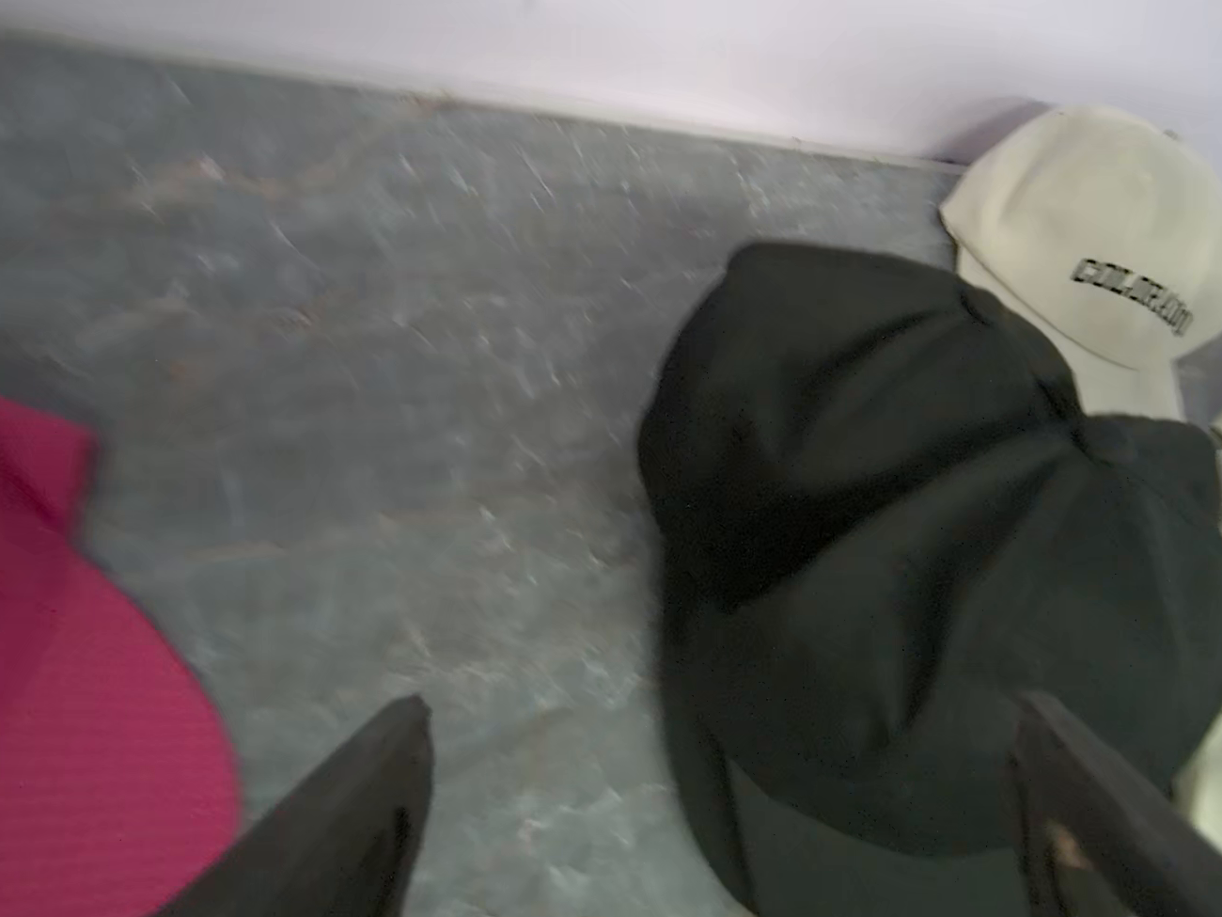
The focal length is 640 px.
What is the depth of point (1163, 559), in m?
0.175
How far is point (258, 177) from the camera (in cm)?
28.7
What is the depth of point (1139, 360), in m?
0.398
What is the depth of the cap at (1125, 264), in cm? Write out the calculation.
Actual size ~ 17.3 cm
Edges: (1007, 137), (1201, 346)
Size in pixels = sqrt((1201 - 1007)**2 + (346 - 137)**2) = 285 px
Depth = focal length * actual size / size in pixels = 640 * 17.3 / 285 = 38.8 cm
